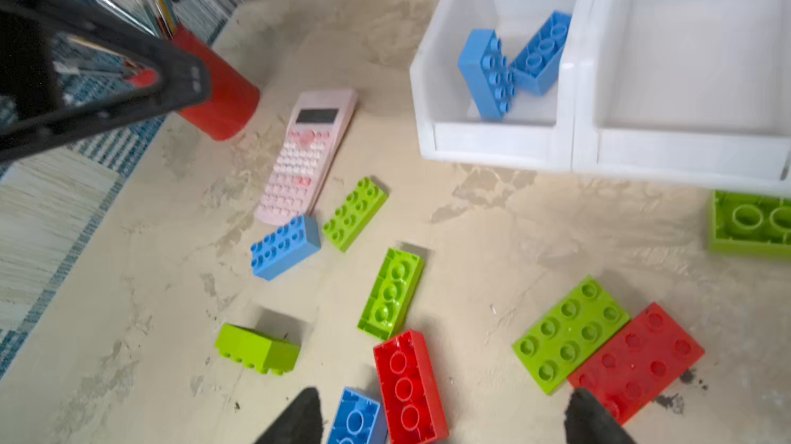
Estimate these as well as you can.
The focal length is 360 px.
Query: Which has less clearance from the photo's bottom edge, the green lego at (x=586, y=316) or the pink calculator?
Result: the green lego
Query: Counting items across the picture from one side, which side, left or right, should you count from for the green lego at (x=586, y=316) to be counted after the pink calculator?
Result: left
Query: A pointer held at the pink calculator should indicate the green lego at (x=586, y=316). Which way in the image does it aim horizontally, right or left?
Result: right
